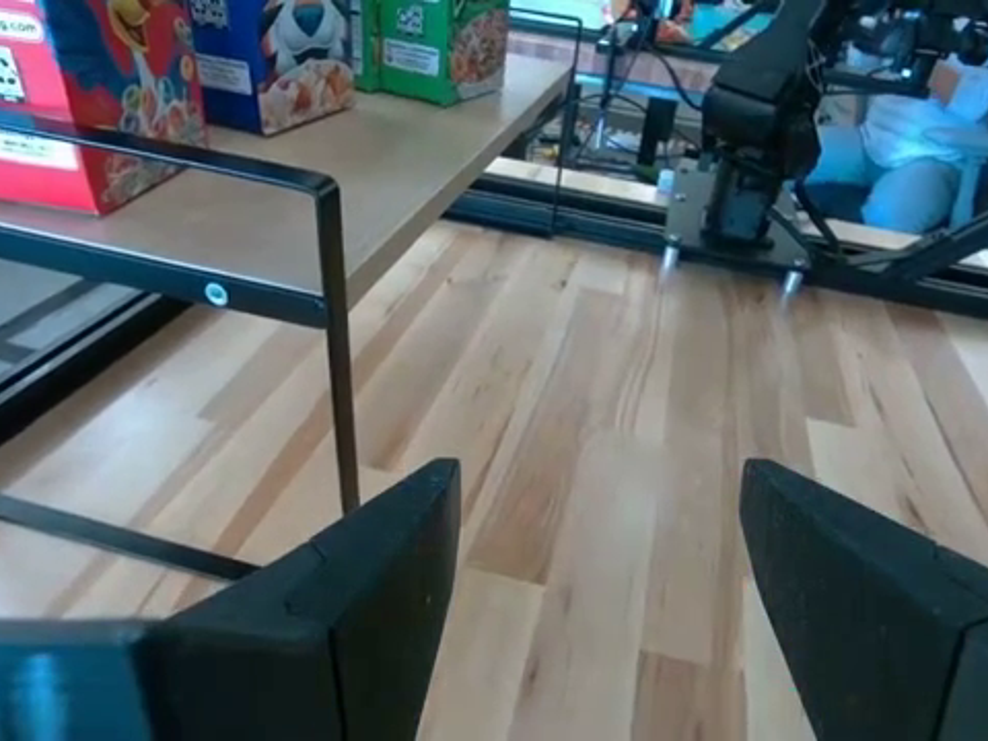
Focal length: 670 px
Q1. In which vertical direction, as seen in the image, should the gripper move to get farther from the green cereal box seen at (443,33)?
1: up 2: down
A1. 2

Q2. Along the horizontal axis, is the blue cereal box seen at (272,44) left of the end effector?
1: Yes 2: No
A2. 1

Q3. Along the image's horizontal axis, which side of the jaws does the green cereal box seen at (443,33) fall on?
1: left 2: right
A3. 1

